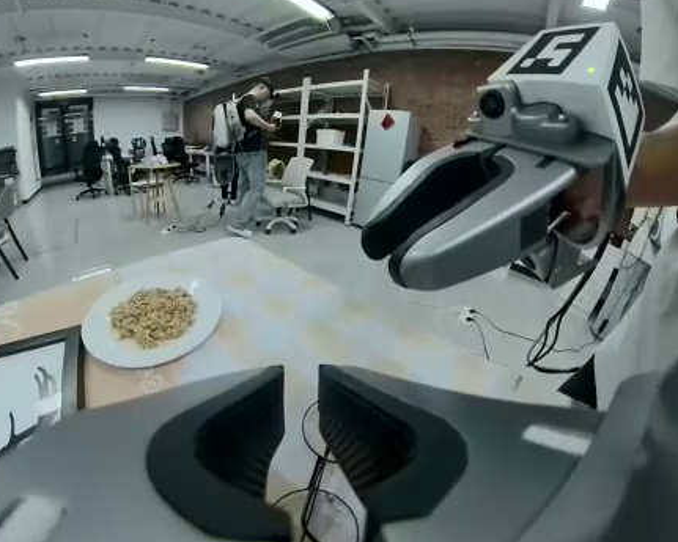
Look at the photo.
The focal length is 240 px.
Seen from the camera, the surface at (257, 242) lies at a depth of 2.33 metres.
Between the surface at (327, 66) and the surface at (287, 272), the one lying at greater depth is the surface at (327, 66).
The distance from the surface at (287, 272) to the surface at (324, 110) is 3.93 metres.
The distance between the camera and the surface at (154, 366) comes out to 0.16 metres.
